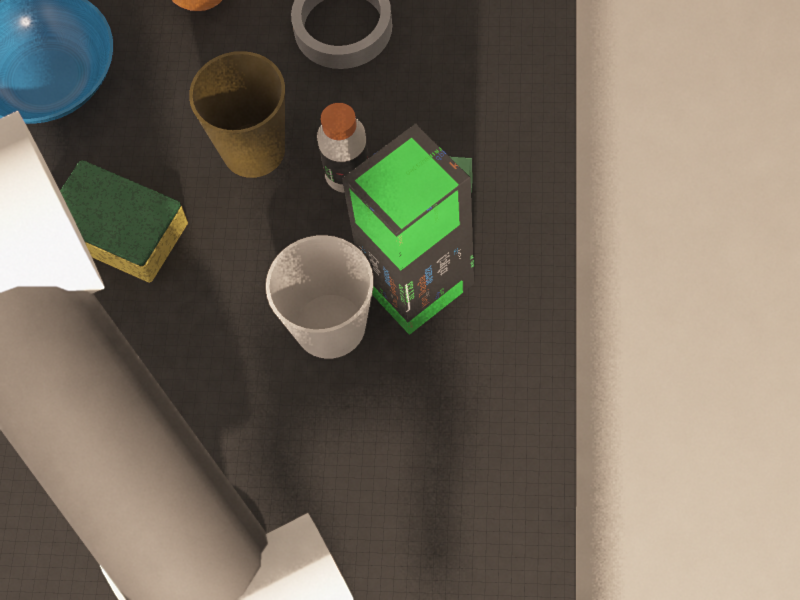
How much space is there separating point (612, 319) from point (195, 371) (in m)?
0.979

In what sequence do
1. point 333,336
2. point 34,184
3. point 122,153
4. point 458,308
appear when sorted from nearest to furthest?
point 34,184, point 333,336, point 458,308, point 122,153

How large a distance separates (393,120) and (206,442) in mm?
352

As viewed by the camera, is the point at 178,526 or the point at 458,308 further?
the point at 458,308

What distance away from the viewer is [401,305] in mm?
1272

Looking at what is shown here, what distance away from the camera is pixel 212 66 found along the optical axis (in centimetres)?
133.3

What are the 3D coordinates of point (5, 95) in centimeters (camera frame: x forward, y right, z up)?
(144.0, -37.6, 19.5)

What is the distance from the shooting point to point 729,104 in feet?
7.559

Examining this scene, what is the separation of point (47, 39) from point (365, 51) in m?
0.313

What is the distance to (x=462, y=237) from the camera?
1.238 m

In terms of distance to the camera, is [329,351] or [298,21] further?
[298,21]

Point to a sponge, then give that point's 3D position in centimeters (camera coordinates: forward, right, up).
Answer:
[123, 220], at (133.7, -24.5, 7.0)

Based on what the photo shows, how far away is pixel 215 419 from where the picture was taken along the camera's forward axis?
1295 millimetres

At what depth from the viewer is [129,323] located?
1.338 metres

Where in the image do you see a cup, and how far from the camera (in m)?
(322, 294), 1.332 m

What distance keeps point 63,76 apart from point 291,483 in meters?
0.472

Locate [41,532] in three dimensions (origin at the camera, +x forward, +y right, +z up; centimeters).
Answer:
(126.1, -30.0, -19.4)

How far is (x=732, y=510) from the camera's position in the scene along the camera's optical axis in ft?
6.685

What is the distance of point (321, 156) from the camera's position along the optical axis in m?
1.345
